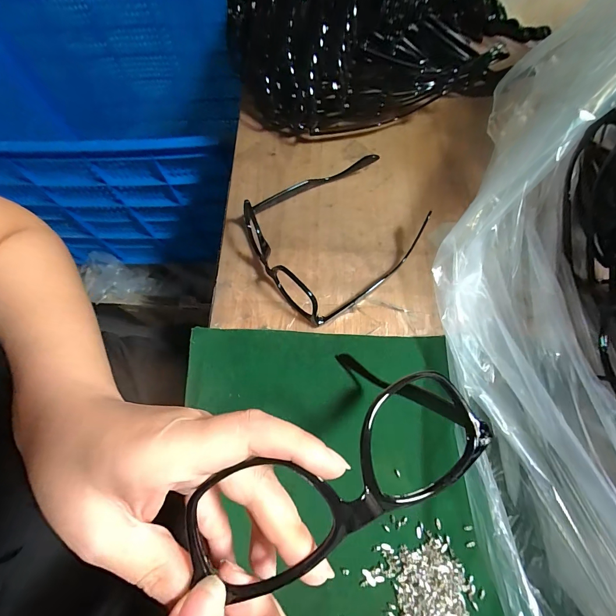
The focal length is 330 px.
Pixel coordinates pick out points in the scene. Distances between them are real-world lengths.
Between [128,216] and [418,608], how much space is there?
0.73m

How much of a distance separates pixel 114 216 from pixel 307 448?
2.282 feet

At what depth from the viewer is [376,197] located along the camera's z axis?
36.4 centimetres

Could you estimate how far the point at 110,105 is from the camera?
2.781 ft

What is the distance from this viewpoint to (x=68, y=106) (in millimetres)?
842

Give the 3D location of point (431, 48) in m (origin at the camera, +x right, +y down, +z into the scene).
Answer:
(0.141, -0.297, 0.383)

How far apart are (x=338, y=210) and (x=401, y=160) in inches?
4.03

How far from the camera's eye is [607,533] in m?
0.22

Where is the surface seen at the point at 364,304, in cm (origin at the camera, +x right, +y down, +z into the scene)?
(5.4, -0.3, 32.0)

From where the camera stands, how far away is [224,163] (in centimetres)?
52.0

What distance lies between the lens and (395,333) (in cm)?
31.0

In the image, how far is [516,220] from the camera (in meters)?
0.29

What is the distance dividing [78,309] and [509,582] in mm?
311

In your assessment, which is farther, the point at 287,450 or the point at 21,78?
the point at 21,78

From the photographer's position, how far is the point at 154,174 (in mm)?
550

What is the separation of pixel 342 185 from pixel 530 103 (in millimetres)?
203

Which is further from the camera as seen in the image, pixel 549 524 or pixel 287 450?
pixel 549 524

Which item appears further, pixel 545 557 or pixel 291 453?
pixel 545 557

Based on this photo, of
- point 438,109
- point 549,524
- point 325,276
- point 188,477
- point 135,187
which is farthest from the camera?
point 135,187

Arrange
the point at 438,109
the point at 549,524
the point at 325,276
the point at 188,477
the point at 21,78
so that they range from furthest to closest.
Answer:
the point at 21,78
the point at 438,109
the point at 325,276
the point at 549,524
the point at 188,477

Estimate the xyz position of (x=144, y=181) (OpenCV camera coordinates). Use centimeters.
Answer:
(-27.6, -21.4, 56.4)

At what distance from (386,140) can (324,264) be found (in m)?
0.18

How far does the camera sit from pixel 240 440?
12.8cm
